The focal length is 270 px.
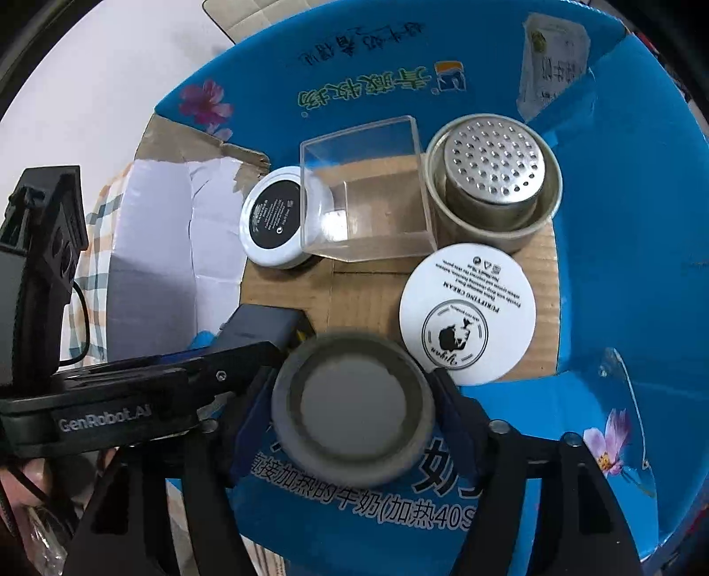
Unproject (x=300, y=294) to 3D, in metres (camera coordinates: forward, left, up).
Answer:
(0.198, 0.038, 0.005)

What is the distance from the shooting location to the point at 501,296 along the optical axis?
111mm

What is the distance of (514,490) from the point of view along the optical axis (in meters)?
0.045

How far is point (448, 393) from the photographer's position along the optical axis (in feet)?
0.296

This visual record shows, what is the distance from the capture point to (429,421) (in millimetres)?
89

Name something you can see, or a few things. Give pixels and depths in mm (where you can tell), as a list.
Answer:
- dark label (275, 217): 175 mm
- white cream jar (465, 310): 119 mm
- grey round lidded jar (352, 403): 93 mm
- perforated metal lid (496, 177): 97 mm
- open blue carton (621, 248)

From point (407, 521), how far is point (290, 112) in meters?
0.240

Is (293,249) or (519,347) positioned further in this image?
(293,249)

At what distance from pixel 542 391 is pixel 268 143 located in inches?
10.02

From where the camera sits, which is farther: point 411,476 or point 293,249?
point 293,249

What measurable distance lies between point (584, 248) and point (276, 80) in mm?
214

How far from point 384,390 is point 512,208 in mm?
91

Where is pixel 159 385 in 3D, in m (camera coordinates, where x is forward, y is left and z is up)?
(0.067, 0.060, -0.026)

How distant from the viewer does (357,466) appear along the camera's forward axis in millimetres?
83

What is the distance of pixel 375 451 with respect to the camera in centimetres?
8.7

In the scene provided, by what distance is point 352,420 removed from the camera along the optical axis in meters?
0.091

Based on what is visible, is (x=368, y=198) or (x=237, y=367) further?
(x=368, y=198)

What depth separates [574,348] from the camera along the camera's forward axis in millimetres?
118
